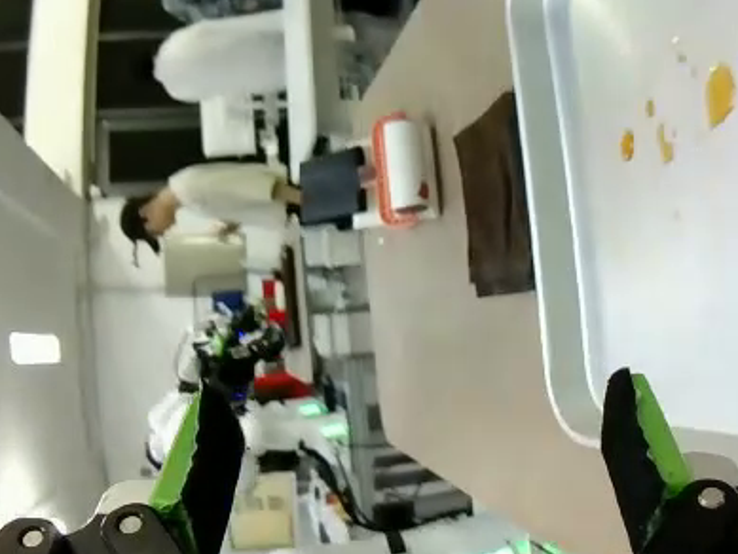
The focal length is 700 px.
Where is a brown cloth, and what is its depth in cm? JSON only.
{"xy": [498, 253], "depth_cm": 61.5}
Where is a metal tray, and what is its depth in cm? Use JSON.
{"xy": [725, 270], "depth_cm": 32.9}
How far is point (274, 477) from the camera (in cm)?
294.0
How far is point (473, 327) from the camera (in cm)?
71.9
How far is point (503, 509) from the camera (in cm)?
64.2
